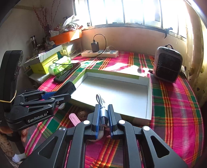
Q: Out of point (x=116, y=23) and the walnut at (x=82, y=114), which is closer in?
A: the walnut at (x=82, y=114)
Q: How far is the pink case at (x=74, y=119) from where the picture was taken?
A: roughly 166 millimeters
Q: How far does the camera sit from point (x=115, y=120)?
A: roughly 79 millimeters
Q: Camera-to-point (x=133, y=149) range?
A: roughly 42 millimeters
Q: Give the depth of point (x=140, y=130) relative to the camera.
A: roughly 65 millimeters
Q: What's the z-distance of point (x=70, y=55) from the camera?
A: roughly 573 millimeters
